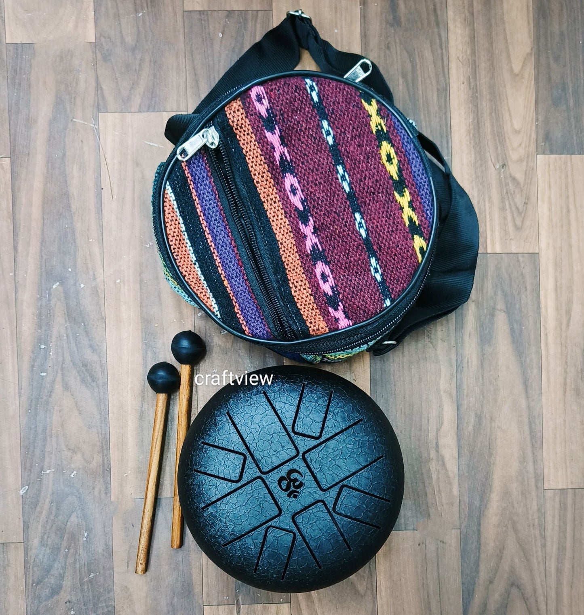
**Where along the depth axis is the pair of drum mallets at (x=163, y=388), counting from the camera? [centimetres] Use a full sentence.**
The pair of drum mallets at (x=163, y=388) sits 60.4 centimeters from the camera.

**I want to know how far the striped woven fabric bag at (x=310, y=205) is from the camera. [centimetres] Use a full sentence.**
The depth of the striped woven fabric bag at (x=310, y=205) is 54.4 centimeters.

**Report the depth value at pixel (x=266, y=307). [centimetres] Use a full sentence.**
Looking through the camera, pixel (x=266, y=307) is about 54.9 centimeters away.

**Estimate the camera's range to pixel (x=381, y=295). [centimetres] Use a full sentence.**
From the viewpoint of this photo, pixel (x=381, y=295) is 55.0 centimeters away.

**What distance separates pixel (x=355, y=106) from the camera? [centimetres] Use a full sentence.**
The range from the camera to pixel (x=355, y=106) is 54.5 centimeters.

**Looking at this photo, what's the depth of pixel (x=285, y=430)? [centimetres] Use a full sentence.**
The z-distance from the camera to pixel (x=285, y=430) is 53.8 centimeters.

